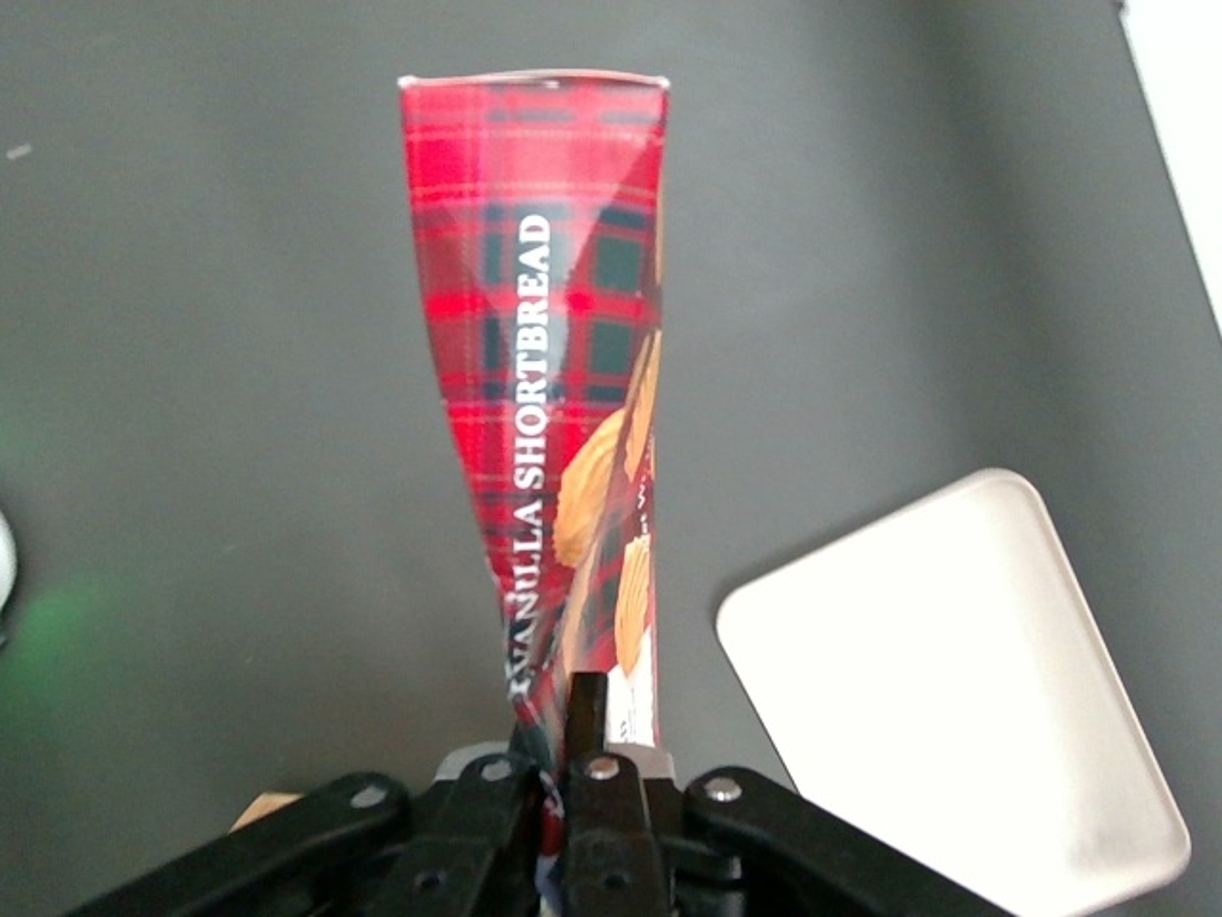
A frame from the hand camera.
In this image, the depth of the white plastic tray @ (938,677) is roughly 0.592 metres.
